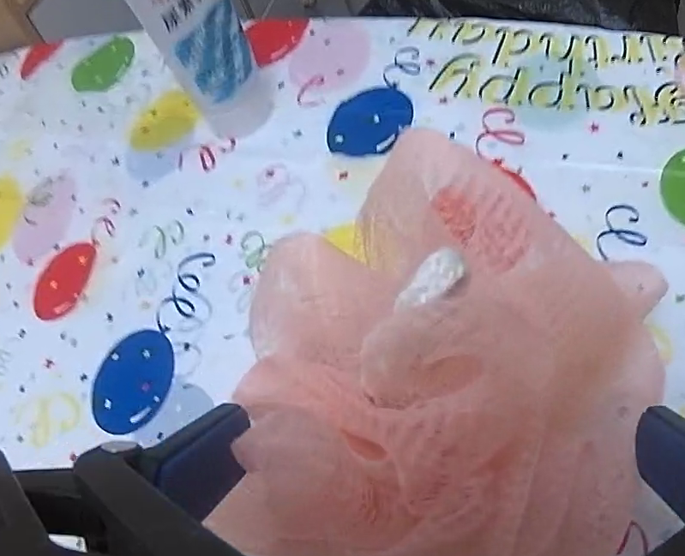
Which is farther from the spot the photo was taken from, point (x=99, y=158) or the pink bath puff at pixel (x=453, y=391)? point (x=99, y=158)
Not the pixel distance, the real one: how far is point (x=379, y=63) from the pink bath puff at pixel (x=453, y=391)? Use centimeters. approx. 22.6 cm
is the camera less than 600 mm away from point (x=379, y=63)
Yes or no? yes
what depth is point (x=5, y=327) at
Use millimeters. approx. 281 mm
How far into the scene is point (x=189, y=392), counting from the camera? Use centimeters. approx. 23.7 cm
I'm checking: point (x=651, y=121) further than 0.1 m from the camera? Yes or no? yes
